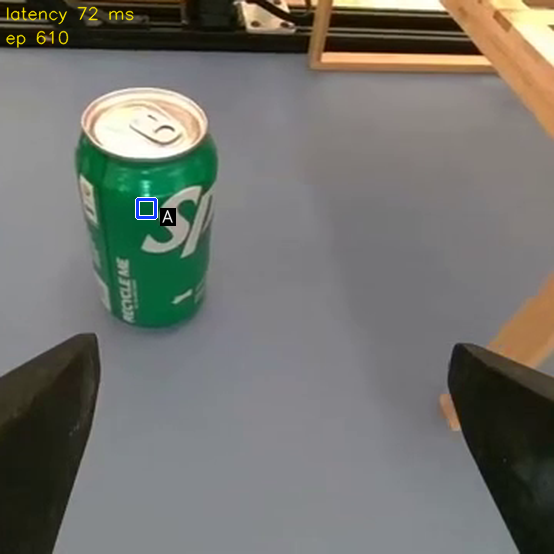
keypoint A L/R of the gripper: left
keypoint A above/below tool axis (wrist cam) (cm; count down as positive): -0.8
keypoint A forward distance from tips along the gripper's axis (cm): 11.9
